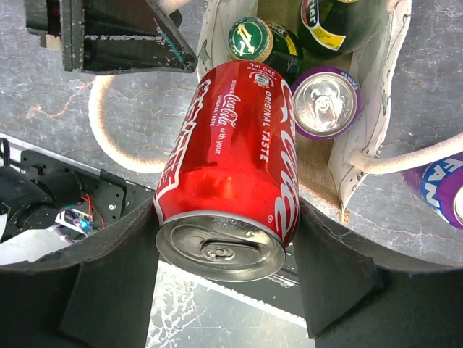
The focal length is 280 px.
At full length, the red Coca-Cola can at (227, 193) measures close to 11.5cm.
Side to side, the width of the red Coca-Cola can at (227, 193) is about 5.7cm.
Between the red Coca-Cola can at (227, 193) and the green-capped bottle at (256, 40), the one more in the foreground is the red Coca-Cola can.
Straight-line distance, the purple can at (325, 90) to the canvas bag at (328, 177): 9.0cm.
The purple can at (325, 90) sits 23.9cm from the camera.
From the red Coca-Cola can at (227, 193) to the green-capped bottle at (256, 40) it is 11.6cm.
